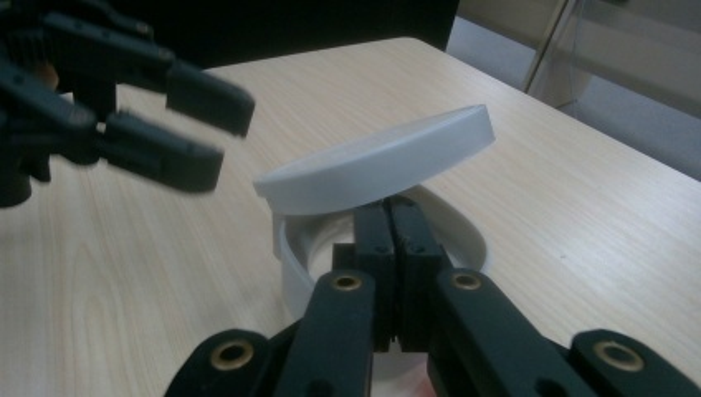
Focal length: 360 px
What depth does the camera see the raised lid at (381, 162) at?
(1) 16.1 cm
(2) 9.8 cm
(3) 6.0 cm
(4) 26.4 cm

(2) 9.8 cm

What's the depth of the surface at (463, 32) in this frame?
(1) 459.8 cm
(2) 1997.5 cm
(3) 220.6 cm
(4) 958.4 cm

(3) 220.6 cm

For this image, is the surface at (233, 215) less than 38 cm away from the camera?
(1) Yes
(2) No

(1) Yes

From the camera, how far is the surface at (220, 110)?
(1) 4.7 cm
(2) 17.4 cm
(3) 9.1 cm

(2) 17.4 cm

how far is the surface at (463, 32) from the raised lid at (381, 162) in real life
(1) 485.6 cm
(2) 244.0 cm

(2) 244.0 cm

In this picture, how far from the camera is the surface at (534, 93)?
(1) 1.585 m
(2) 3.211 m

(1) 1.585 m

